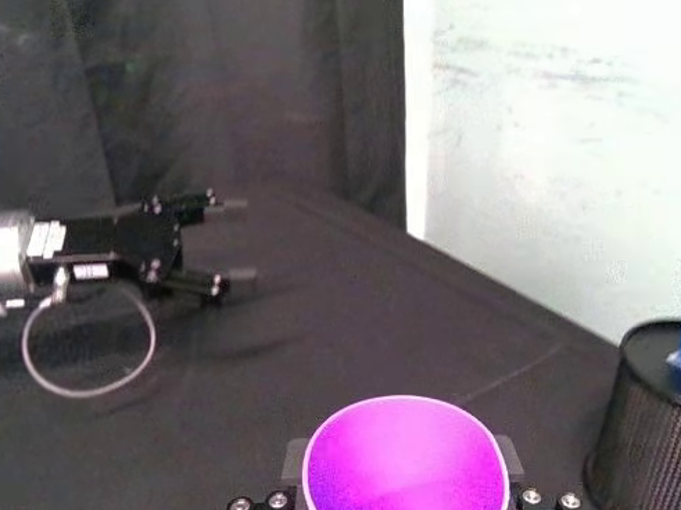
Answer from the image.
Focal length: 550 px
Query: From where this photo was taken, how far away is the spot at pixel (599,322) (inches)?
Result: 31 inches
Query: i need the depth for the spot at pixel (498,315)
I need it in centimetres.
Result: 50 centimetres
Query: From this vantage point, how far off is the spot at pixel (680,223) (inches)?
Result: 25 inches
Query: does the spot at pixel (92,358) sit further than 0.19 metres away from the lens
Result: yes
